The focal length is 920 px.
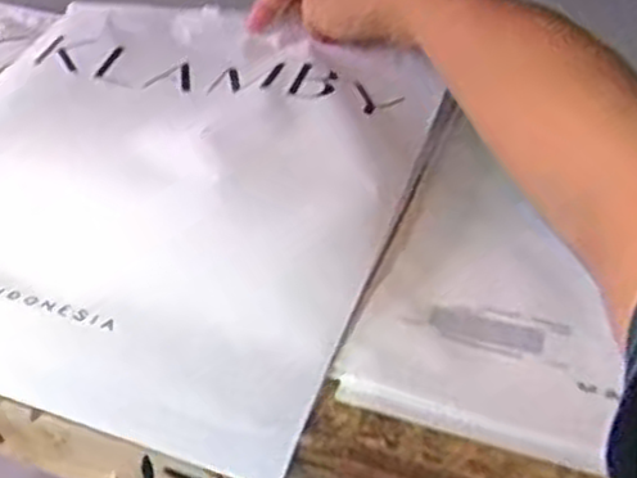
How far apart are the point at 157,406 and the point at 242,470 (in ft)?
0.140

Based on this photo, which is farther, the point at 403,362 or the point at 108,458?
the point at 403,362

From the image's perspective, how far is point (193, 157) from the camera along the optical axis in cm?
51.5

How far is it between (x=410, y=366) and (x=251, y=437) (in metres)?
0.080

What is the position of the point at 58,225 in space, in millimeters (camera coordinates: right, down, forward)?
(-129, -7, 440)

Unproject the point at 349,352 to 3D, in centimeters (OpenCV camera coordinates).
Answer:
(1.1, 4.8, 39.9)

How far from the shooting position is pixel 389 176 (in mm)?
534

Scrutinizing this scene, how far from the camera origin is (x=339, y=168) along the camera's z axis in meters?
0.516

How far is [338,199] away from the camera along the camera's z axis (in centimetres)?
49.1

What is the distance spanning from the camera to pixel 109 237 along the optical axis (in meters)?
0.432

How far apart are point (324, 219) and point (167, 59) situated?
0.224m

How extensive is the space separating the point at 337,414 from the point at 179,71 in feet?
1.083

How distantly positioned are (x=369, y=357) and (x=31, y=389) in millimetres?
141

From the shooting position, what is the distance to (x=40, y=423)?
1.163 feet

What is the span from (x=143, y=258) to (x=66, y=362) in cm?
7.2

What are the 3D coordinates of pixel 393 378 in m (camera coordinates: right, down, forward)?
(0.027, 0.056, 0.386)

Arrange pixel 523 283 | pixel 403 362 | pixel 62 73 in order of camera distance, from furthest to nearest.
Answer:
pixel 62 73, pixel 523 283, pixel 403 362

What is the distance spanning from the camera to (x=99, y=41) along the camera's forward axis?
0.643 meters

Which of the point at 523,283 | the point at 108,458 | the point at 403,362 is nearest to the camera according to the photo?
the point at 108,458

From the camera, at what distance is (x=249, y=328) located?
39.4cm

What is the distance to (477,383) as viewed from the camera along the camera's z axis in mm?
393

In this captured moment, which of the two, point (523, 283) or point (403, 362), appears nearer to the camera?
point (403, 362)

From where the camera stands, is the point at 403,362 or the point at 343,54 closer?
the point at 403,362
